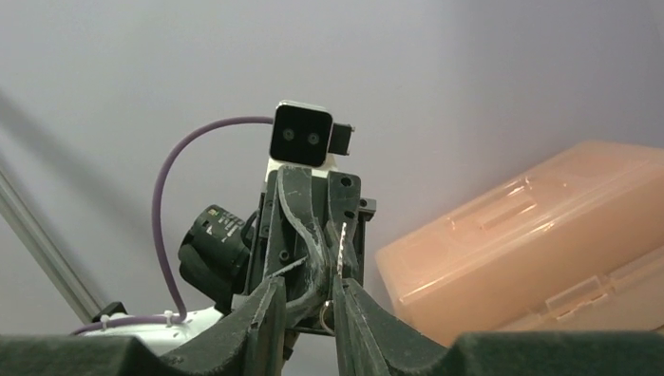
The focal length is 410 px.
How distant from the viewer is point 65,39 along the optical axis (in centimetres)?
62.9

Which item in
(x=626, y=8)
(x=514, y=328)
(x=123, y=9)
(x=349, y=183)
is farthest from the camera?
(x=626, y=8)

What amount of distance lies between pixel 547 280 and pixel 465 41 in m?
0.38

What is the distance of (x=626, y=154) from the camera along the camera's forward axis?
55.9 centimetres

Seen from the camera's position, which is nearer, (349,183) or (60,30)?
(349,183)

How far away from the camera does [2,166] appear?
65.7cm

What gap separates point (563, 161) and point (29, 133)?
0.85 metres

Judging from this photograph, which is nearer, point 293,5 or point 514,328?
point 514,328

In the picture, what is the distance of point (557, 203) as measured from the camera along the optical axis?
1.770 feet

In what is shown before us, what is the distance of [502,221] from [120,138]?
0.60 m

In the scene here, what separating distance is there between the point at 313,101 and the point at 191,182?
242 mm

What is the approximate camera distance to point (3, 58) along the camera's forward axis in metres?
0.63

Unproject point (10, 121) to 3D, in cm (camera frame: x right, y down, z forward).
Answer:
(-52.2, -10.9, 64.6)

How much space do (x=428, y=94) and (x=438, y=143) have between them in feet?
0.27

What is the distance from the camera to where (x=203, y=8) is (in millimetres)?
632

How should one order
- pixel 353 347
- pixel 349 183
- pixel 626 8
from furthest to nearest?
pixel 626 8
pixel 349 183
pixel 353 347

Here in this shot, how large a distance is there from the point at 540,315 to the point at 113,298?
680 mm

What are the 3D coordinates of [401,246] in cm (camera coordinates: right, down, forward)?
(11.0, 9.3, 66.1)

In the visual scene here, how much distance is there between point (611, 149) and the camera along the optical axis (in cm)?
59.4

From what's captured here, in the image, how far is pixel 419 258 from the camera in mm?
589

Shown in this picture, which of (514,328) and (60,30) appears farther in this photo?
(60,30)

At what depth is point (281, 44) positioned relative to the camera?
2.125 ft

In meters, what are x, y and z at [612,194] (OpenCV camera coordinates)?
(0.339, 0.008, 0.508)
